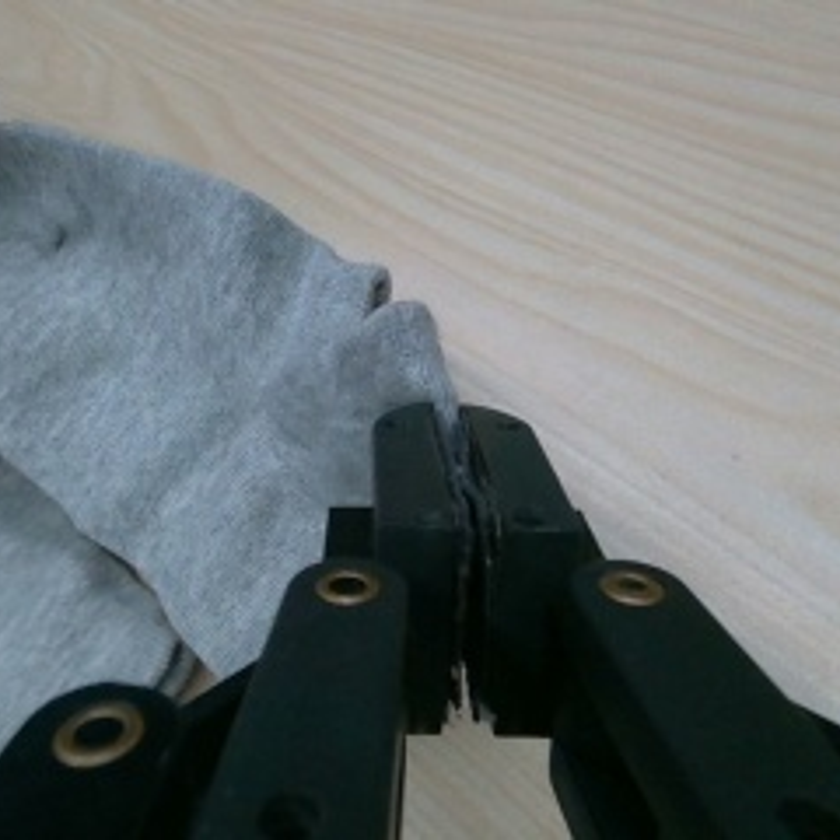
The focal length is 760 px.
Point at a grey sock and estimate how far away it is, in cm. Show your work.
Location: (152, 341)
Opposite edges: (28, 471), (278, 216)
Apparent size = √((278 - 28)² + (471 - 216)²) = 357 px
Real size ≈ 7.6 cm
Distance = focal length × real size / apparent size = 760 × 7.6 / 357 = 16.2 cm
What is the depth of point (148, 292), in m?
0.16
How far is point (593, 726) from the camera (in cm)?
6.7
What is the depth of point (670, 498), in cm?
16.5
